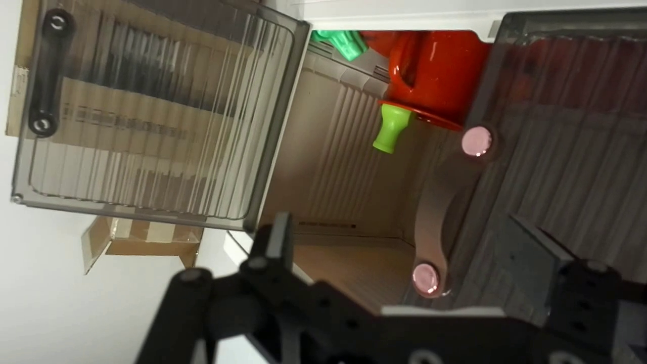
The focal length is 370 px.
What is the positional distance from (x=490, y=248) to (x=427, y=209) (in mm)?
36

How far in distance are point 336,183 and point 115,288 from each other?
140.8cm

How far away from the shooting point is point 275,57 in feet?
1.122

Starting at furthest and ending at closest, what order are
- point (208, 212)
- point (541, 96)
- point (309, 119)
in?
point (309, 119) → point (208, 212) → point (541, 96)

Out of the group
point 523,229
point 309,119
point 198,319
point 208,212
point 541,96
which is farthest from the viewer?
point 309,119

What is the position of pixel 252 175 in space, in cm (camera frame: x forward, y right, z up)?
(36.9, -7.1, 0.8)

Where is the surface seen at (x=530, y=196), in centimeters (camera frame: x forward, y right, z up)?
(17.3, 9.6, -0.7)

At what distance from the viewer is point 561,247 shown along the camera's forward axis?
12.7cm

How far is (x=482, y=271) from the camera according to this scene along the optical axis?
0.185 meters

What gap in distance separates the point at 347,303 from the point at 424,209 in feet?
0.399

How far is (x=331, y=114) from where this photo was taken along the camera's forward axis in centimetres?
43.8

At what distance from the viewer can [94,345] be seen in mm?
1597

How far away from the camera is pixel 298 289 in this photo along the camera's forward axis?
0.321 ft

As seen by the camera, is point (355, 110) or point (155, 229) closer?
point (355, 110)

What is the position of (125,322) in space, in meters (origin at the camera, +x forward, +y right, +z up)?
(1.579, -0.845, -0.596)

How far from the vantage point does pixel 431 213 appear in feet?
0.649

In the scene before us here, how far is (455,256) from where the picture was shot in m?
0.192

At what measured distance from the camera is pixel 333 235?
0.500m

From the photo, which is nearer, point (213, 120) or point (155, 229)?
point (213, 120)

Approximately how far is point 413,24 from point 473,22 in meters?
0.047

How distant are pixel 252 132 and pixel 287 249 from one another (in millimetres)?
248

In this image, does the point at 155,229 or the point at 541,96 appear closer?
the point at 541,96

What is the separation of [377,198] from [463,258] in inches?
13.11
